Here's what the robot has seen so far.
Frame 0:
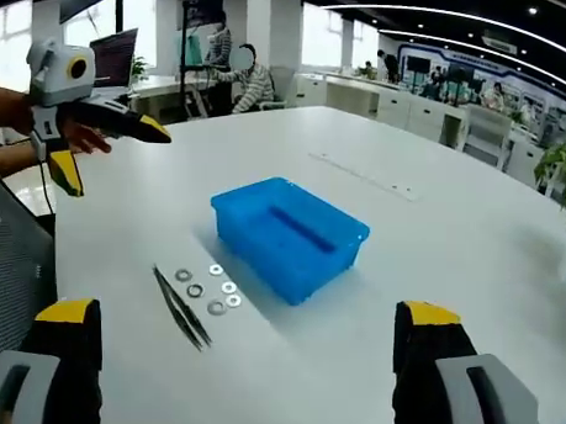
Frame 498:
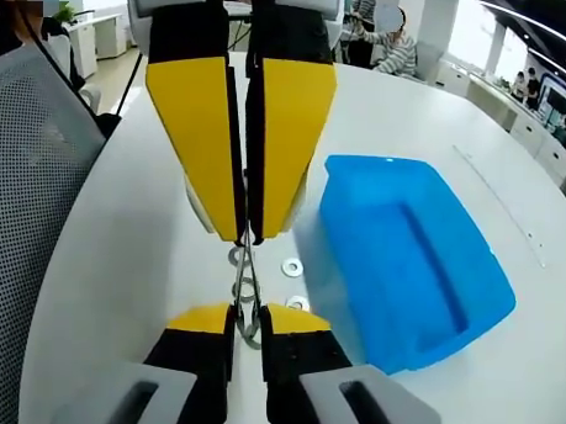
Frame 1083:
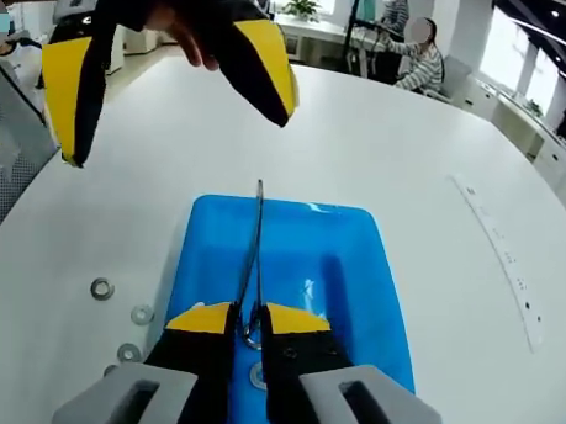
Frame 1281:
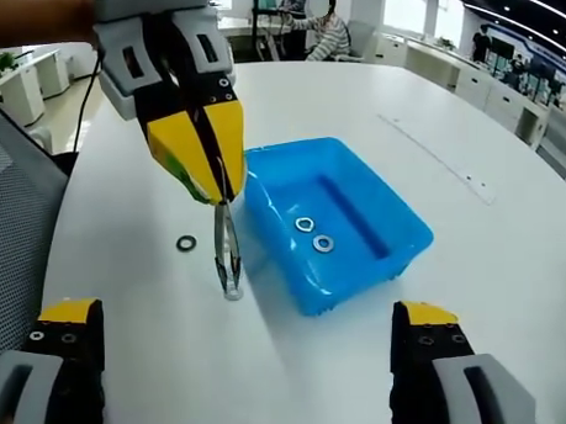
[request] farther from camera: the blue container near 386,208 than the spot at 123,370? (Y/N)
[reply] Y
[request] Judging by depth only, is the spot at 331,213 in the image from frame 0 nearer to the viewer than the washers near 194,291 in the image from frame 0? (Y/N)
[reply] N
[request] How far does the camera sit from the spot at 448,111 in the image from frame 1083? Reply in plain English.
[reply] Maybe 25.2 inches.
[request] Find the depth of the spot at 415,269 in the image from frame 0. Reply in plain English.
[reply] Looks like 12.4 inches.
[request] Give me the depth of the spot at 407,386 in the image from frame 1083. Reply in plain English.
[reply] Depth: 3.9 inches.
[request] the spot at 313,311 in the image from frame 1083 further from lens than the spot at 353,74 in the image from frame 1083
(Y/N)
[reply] N
